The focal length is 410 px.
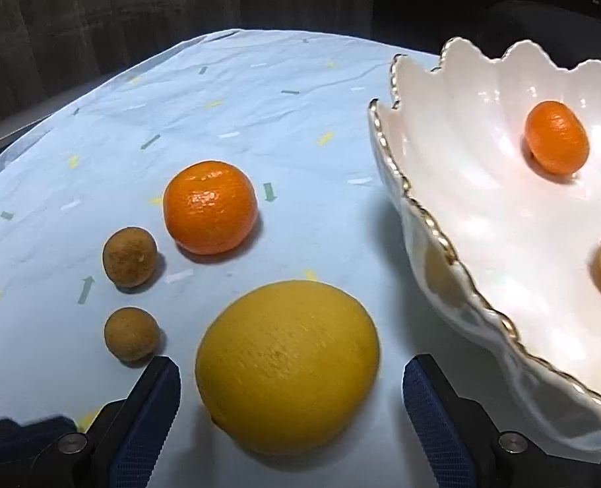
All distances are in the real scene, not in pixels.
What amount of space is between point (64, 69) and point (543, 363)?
572 millimetres

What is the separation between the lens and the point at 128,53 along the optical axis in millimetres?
475

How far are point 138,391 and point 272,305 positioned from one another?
4.5 cm

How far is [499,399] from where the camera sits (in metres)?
0.14

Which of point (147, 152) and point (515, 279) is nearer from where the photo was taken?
point (515, 279)

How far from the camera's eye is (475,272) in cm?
16.6

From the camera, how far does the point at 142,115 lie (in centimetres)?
28.0

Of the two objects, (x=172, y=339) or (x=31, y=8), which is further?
(x=31, y=8)

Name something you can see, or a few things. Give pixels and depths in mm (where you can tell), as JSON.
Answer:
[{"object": "white scalloped bowl", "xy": [456, 301]}, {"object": "small orange fruit", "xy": [555, 137], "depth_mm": 199}, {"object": "large yellow citrus", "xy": [286, 365], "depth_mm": 102}]

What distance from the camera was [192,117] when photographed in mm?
277

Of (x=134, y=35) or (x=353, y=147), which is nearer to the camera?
(x=353, y=147)

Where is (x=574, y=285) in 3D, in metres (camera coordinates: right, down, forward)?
(0.134, 0.019, 0.164)

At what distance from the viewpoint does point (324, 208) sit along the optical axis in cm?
21.1

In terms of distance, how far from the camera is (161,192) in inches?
8.73

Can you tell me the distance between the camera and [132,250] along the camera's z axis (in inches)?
6.61

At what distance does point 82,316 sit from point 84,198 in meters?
0.09

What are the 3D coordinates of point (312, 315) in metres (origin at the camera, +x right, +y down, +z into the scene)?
(0.003, 0.020, 0.112)

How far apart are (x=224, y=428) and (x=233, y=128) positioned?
8.11 inches
